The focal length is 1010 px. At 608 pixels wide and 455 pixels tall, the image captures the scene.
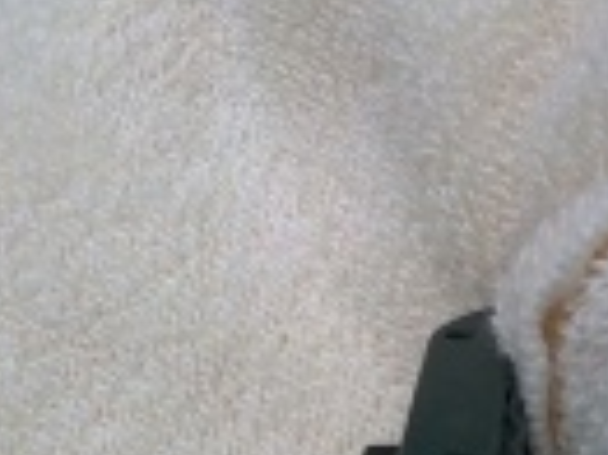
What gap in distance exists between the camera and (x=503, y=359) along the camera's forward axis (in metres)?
0.087

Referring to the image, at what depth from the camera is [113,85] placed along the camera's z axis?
147mm

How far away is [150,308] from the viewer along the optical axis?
137mm

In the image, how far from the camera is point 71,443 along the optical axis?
127 millimetres

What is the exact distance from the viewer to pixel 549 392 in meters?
0.081

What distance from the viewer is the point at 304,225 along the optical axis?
13.1cm

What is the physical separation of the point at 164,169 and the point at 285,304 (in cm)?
2.7

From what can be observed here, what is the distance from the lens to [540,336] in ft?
0.268

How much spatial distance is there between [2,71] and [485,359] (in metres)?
0.090

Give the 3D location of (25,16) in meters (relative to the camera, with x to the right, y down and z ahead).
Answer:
(-0.036, -0.028, 0.152)

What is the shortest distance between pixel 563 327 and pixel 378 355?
1.57 inches

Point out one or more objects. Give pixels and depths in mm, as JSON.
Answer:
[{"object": "towel", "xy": [146, 239], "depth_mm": 141}]

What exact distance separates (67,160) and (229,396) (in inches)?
1.63

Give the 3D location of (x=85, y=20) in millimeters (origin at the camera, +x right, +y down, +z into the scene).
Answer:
(-28, -27, 149)

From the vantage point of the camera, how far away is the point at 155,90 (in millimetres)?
147
